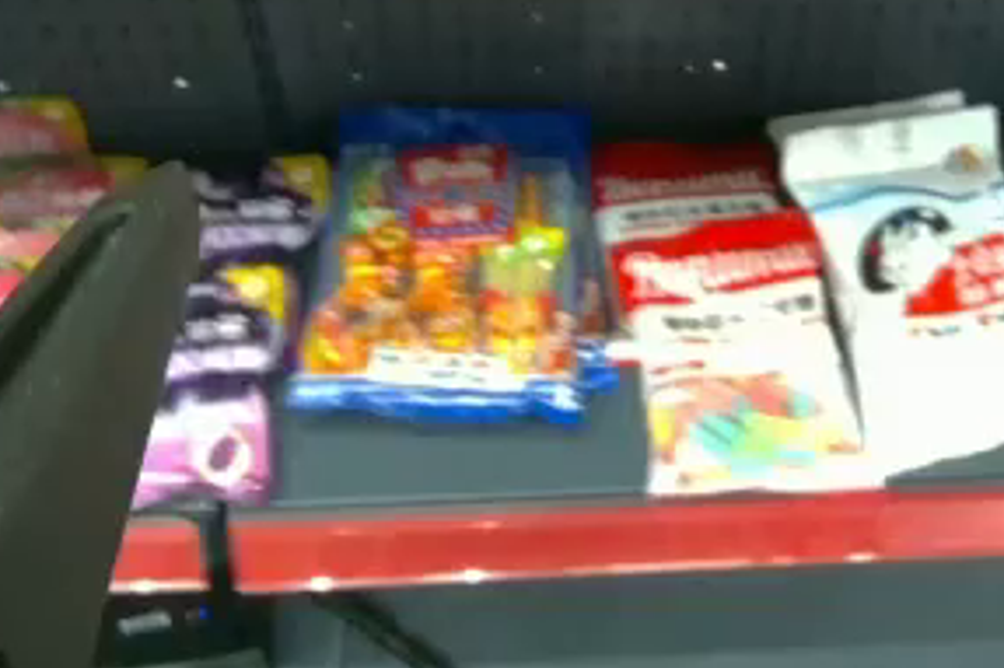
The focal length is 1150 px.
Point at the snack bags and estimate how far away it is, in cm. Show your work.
Position in the image: (460, 260)
Edges: (319, 261), (592, 268)
Apparent size = √((592 - 319)² + (268 - 261)²) = 273 px
Physical size ≈ 16.0 cm
Distance = focal length × physical size / apparent size = 1150 × 16.0 / 273 = 67.4 cm
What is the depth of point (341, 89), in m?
0.74
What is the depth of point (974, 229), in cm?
66.9
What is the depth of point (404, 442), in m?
0.62
